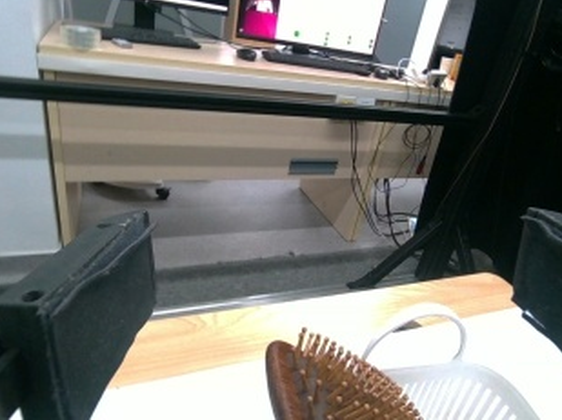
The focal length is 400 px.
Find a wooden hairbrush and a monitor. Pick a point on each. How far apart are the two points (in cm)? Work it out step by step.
Wooden hairbrush: pixel (326, 386), depth ≈ 20.4 cm
Monitor: pixel (306, 15), depth ≈ 158.9 cm
Offset in the image plane ≈ 85.0 cm
Depth offset = 158.9 − 20.4 = 138.5 cm
Straight-line distance = √(offset in the image plane² + depth offset²) = √(85.0² + 138.5²) = 162.5 cm
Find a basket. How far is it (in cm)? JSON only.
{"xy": [455, 390], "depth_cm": 31.4}
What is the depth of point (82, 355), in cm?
6.5
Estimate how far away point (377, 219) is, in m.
1.907
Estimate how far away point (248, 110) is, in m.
1.024
